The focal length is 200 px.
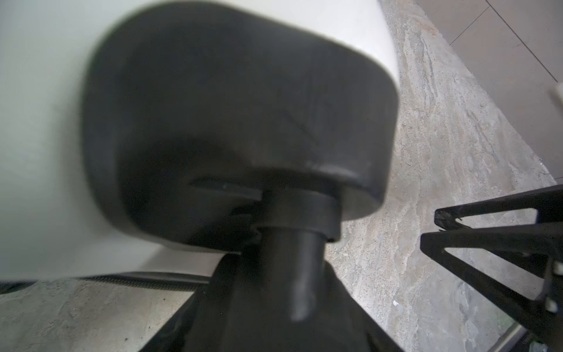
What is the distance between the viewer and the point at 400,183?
0.30m

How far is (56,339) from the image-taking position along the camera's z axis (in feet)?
0.60

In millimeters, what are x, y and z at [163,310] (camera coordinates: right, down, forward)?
(-112, 119, 203)

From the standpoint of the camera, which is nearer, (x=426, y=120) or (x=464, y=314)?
(x=464, y=314)

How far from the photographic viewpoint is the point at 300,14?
0.05 metres

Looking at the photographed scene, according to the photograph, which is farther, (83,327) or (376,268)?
(376,268)

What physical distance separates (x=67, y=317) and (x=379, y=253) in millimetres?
349

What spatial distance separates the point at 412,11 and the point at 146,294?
0.68 m

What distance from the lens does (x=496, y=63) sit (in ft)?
1.40

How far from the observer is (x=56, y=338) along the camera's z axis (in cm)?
18.2

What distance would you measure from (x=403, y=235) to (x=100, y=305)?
367 mm

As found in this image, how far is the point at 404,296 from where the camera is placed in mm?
252

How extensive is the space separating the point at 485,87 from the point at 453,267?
0.54 m

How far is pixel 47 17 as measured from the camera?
0.144 ft

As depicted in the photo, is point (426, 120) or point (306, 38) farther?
point (426, 120)

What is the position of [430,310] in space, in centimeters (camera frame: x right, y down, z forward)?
(20.5, 14.9, 25.2)

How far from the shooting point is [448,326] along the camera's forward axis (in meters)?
0.25

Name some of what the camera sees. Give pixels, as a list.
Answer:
- wheel mount (237,122)
